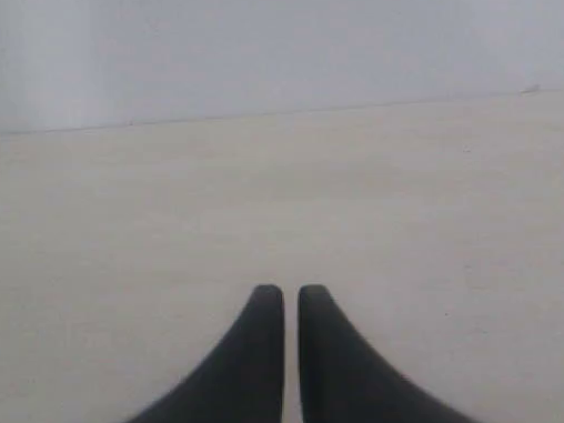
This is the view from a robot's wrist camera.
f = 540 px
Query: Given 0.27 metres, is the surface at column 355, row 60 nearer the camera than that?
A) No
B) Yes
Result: A
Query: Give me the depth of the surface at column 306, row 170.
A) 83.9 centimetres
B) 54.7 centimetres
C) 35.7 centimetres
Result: B
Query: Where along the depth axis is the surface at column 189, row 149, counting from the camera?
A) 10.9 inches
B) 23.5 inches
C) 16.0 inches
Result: B
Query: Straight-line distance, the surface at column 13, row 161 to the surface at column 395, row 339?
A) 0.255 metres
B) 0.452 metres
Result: B
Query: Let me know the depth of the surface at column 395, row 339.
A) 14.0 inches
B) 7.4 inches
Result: A
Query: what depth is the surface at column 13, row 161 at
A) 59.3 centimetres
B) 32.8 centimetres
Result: A
